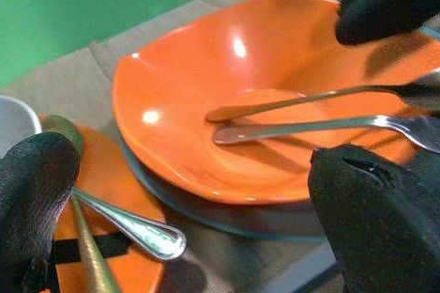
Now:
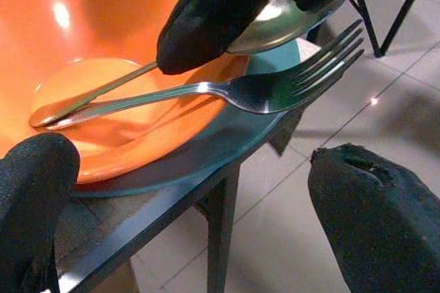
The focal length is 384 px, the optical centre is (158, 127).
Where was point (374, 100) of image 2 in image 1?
out of view
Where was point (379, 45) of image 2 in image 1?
out of view
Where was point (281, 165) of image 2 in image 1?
hidden
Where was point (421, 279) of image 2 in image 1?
on the gripper
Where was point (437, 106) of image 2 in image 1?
out of view
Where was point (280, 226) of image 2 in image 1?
out of view
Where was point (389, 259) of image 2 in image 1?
on the gripper
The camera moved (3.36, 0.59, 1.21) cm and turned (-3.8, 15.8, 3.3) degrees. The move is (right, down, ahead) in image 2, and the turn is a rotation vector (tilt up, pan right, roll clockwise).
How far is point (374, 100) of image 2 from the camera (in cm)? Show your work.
Same point in image 1: out of view, so can't triangulate
Depth: about 107.2 cm
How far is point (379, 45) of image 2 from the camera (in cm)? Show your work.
Same point in image 1: out of view, so can't triangulate
Depth: about 126.1 cm
